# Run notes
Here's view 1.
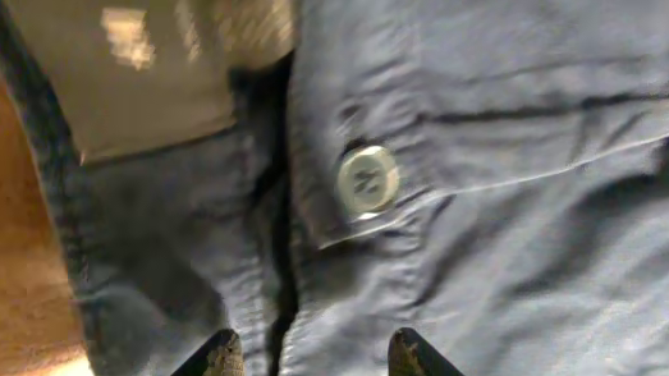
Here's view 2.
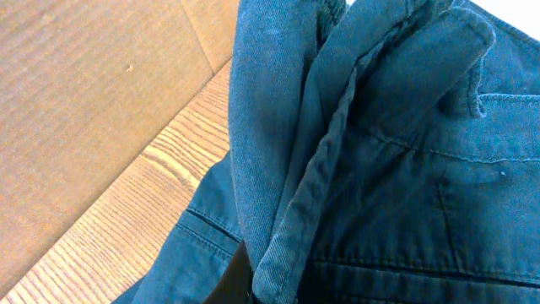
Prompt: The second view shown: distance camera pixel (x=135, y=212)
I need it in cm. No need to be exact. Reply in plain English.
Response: I'd estimate 27 cm.

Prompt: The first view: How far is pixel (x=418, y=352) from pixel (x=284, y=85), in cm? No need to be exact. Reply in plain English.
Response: That's roughly 6 cm.

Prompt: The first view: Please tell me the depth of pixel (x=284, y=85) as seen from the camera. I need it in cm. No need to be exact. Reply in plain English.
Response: Approximately 9 cm.

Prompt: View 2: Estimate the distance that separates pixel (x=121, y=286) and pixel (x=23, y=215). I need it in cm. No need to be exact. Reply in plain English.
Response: About 10 cm apart.

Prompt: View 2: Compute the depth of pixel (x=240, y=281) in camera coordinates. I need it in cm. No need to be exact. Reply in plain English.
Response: 6 cm, roughly.

